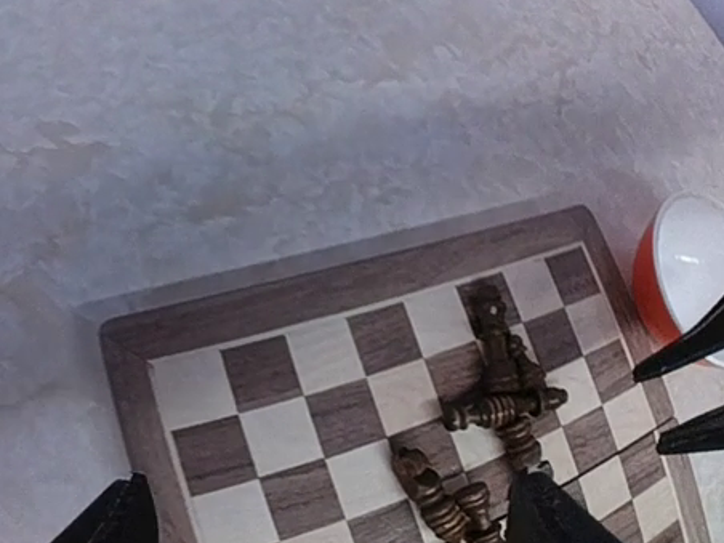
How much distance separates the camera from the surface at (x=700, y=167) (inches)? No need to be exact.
17 in from the camera.

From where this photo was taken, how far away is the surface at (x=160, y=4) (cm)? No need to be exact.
The surface at (x=160, y=4) sits about 33 cm away.

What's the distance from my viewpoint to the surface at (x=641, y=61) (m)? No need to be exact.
Depth: 0.45 m.

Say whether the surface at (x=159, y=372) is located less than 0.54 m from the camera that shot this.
Yes

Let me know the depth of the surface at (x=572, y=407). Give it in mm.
The camera is 285 mm from the surface at (x=572, y=407).

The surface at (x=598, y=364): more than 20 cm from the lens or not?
Yes

